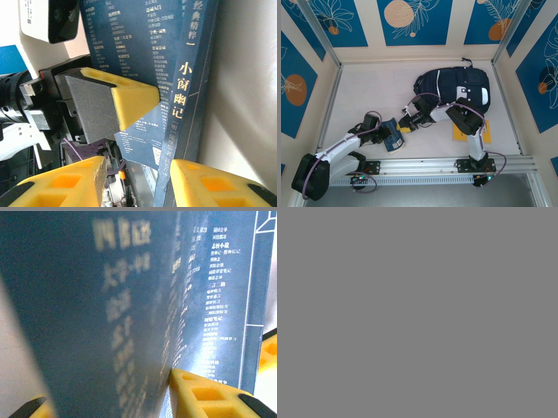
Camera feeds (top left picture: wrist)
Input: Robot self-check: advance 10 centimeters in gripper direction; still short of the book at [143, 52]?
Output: No
